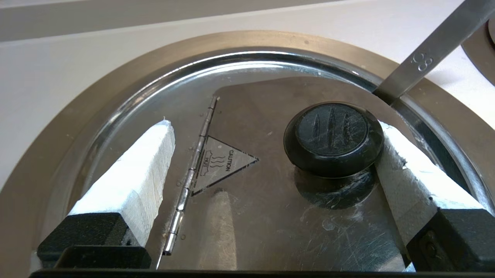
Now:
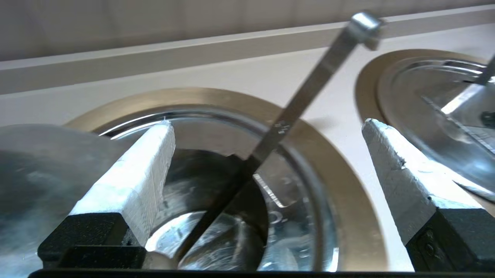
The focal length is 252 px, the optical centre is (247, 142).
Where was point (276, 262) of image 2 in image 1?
hidden
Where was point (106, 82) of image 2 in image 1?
[153, 28]
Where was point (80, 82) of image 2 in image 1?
[124, 27]
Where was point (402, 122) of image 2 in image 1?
out of view
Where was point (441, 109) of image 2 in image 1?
out of view
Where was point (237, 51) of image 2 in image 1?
out of view
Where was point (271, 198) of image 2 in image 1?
hidden
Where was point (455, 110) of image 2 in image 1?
out of view
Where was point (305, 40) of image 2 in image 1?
out of view
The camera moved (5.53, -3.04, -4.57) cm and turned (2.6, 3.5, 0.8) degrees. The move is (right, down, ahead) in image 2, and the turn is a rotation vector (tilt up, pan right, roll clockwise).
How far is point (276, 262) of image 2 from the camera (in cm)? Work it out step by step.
Same point in image 1: hidden, so can't triangulate
Estimated depth ≈ 17.4 cm
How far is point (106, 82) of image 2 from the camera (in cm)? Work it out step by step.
Same point in image 1: (153, 28)
Lens distortion: small
Without the rotation = (153, 28) rotated by (-2.6, -3.5, -0.8) degrees = (136, 40)
Disparity in y = 40 − 82 = -42 px
Pixels from centre = 40 − 142 = -102 px
Depth = (focal length × move down − pixels from centre × move ahead) / disparity = (252 × (-3.04) − (-102) × (-4.57)) / (-42) = (-766.08 − 466.14) / (-42) = -1232.22 / (-42) = 29.3 cm
